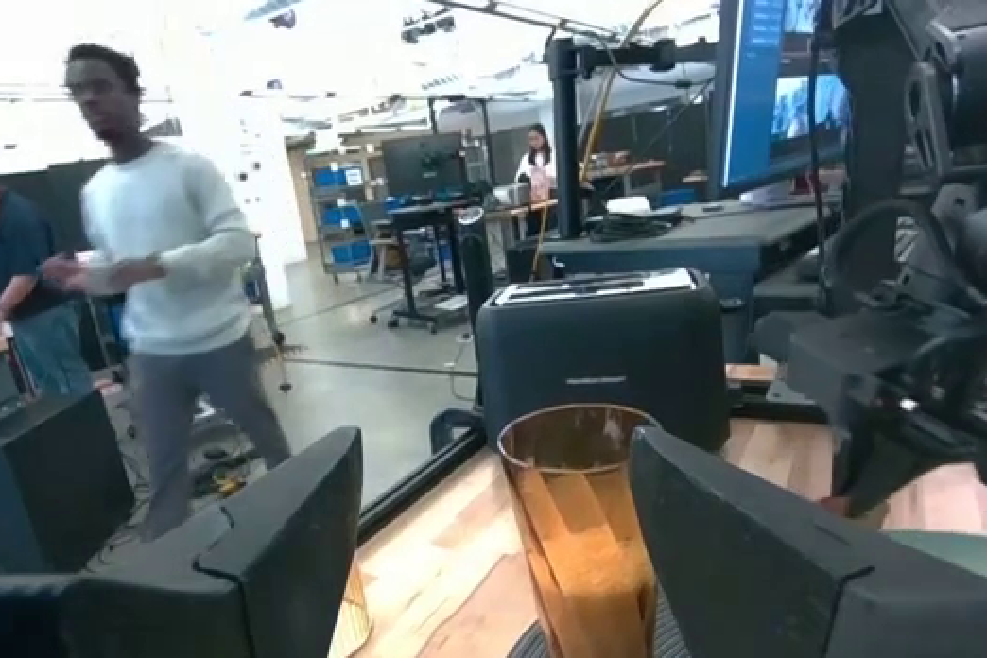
To reach the tumbler seen at (564,445), the hand has to go right.
The along-axis distance from the fingertips to the tumbler seen at (564,445) works out to 23.8 centimetres.
